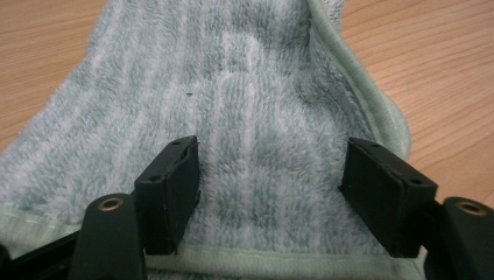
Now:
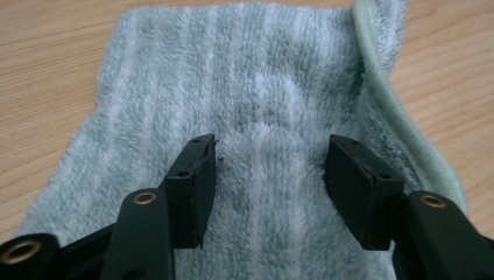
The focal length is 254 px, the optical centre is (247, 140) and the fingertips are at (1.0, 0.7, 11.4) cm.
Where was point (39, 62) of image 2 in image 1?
[46, 42]
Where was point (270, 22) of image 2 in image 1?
out of view
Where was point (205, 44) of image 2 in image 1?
[180, 9]
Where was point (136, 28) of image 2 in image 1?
[123, 0]
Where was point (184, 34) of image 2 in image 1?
[162, 2]
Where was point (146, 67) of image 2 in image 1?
[129, 29]
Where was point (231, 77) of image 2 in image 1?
[202, 35]
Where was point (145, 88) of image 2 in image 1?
[126, 44]
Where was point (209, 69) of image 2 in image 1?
[183, 30]
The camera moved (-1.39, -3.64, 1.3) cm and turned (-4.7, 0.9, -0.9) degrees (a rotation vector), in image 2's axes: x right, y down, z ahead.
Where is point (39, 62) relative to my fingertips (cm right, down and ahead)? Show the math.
Match in image 1: (46, 42)
Lens distortion: small
With the camera's turn undone = (46, 42) rotated by (4.7, -0.9, 0.9) degrees = (34, 12)
Disparity in y = 12 - 62 = -50 px
Pixels from centre = 12 - 140 = -128 px
Depth = (focal length × move down - pixels from centre × move ahead) / disparity = (254 × (-3.64) - (-128) × 1.3) / (-50) = (-924.56 - (-166.4)) / (-50) = -758.16 / (-50) = 15.2 cm
Right of the camera ≈ -12.6 cm
Down from the camera ≈ -4.7 cm
From the fingertips = (right, down, depth) - fingertips = (-12.6, -4.7, 15.2) - (1.0, 0.7, 11.4) = (-13.6, -5.4, 3.8) cm
Between the fingers? no
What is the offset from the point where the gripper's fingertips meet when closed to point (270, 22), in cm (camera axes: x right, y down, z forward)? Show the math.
Match in image 1: out of view, so can't triangulate
Depth by eye ≈ 11.9 cm
Right of the camera = (x - centre x) × depth / focal length = (270 - 247) × 11.9 / 254 = 1.1 cm
Down from the camera = (y - centre y) × depth / focal length = (22 - 140) × 11.9 / 254 = -5.5 cm
From the fingertips = (right, down, depth) - fingertips = (1.1, -5.5, 11.9) - (1.0, 0.7, 11.4) = (0.1, -6.2, 0.5) cm
Between the fingers? no
